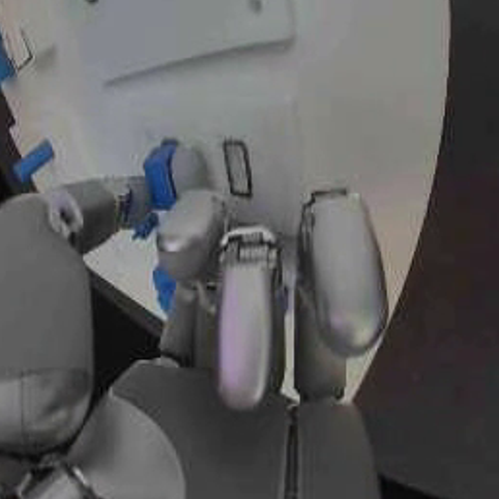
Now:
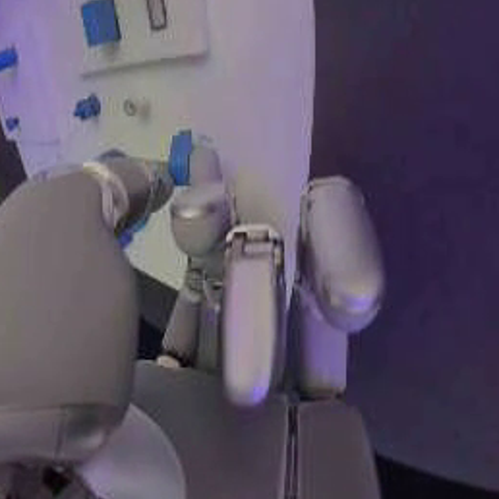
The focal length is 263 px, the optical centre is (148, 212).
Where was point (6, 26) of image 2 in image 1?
[35, 116]
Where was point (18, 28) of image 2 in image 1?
[50, 122]
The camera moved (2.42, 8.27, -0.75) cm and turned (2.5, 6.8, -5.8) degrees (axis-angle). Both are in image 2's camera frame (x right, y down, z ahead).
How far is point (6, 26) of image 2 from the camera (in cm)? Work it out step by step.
In image 1: (35, 116)
Lens distortion: too large to triangulate
Depth ≈ 24.2 cm
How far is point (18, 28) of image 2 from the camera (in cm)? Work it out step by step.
In image 1: (50, 122)
Lens distortion: too large to triangulate
Depth ≈ 22.7 cm
